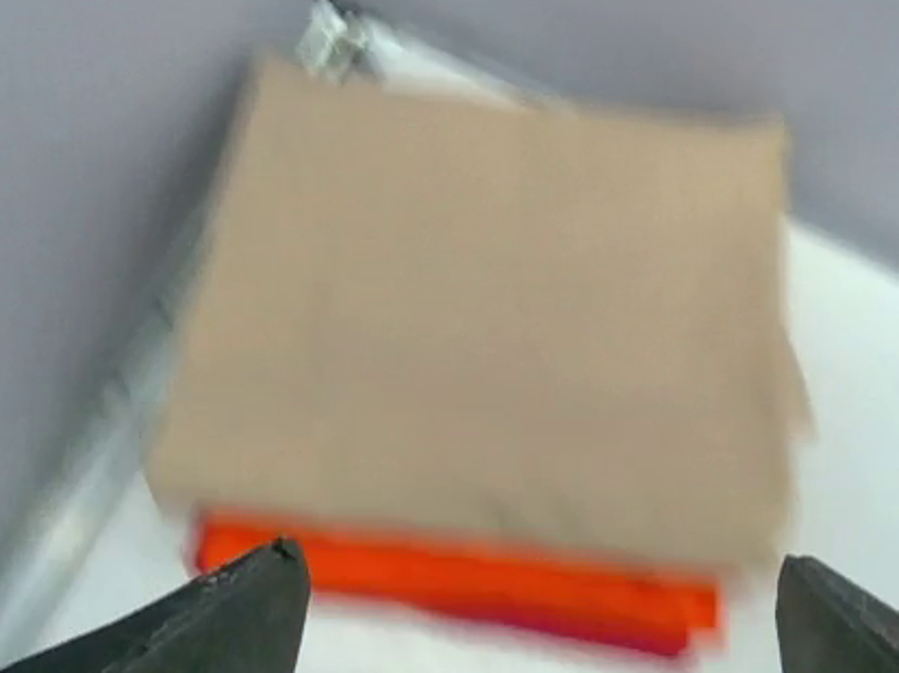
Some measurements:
For the tan cloth at x=487, y=346, is its width over 36 cm? (yes/no) Answer: No
